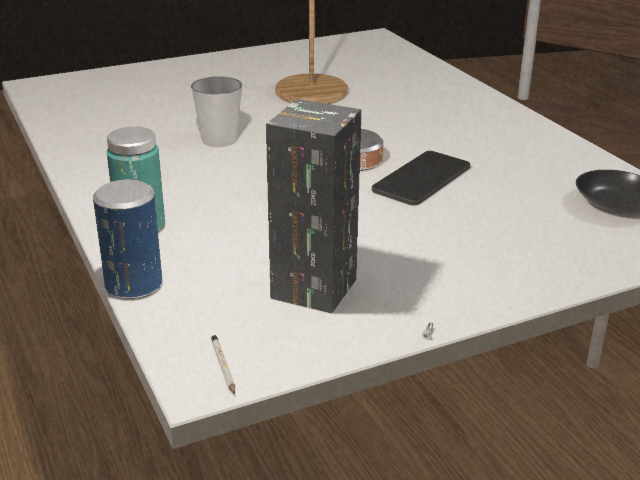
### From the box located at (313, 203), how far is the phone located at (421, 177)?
My estimate is 375 mm.

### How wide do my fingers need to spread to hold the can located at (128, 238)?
I'd estimate 64 mm.

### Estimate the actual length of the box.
That's around 226 mm.

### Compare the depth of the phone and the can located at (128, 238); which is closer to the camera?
It's the can.

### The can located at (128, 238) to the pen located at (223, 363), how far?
They're about 181 mm apart.

